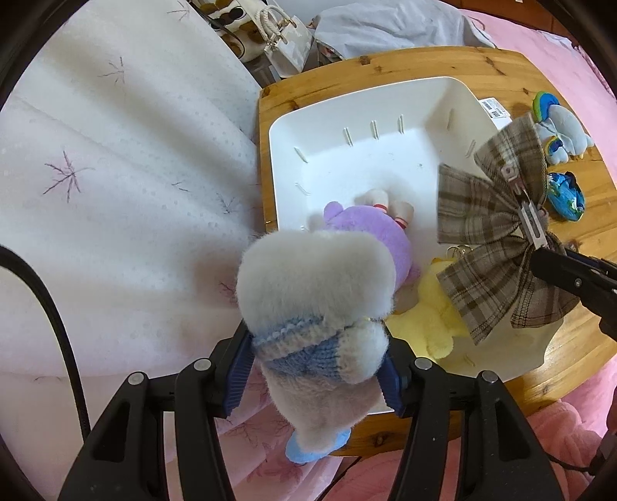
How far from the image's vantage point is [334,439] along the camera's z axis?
3.76 inches

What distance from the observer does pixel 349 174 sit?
1.039ft

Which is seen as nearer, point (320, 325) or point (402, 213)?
point (320, 325)

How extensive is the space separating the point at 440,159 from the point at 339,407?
32.4 cm

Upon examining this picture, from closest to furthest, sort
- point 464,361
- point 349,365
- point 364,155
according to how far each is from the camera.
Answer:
point 349,365
point 464,361
point 364,155

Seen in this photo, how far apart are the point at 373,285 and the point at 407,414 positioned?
1.91 inches

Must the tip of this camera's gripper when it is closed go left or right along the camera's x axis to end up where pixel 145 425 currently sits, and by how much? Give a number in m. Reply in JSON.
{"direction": "left", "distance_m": 0.050}

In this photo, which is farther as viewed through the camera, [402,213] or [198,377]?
[402,213]

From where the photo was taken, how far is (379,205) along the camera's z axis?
261mm

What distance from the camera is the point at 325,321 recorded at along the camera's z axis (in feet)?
0.277

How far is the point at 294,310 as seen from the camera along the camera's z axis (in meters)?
0.087

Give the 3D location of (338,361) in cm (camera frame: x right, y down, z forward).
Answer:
(1.1, 4.0, 8.2)

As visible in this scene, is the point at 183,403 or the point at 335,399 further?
the point at 335,399

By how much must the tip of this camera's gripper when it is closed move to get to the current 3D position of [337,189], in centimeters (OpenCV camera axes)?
(4.0, -12.5, 18.7)

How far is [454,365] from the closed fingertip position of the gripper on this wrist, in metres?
0.214

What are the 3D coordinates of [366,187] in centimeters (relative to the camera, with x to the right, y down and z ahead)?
(7.7, -9.1, 30.3)

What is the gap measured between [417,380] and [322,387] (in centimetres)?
4.1

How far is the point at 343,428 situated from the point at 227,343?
0.072 meters

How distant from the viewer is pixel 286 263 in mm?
92

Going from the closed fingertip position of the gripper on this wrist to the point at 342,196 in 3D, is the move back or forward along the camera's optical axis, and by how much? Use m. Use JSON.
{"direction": "forward", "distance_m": 0.182}

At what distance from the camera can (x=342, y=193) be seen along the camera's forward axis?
314mm

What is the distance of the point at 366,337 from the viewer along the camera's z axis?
0.082 metres

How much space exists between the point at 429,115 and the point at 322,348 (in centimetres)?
35.1

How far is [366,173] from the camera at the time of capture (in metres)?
0.308

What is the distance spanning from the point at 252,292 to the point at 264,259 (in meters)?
0.014

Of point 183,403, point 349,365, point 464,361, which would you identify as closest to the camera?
point 183,403

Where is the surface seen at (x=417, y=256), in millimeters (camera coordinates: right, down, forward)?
(127, 1, 257)
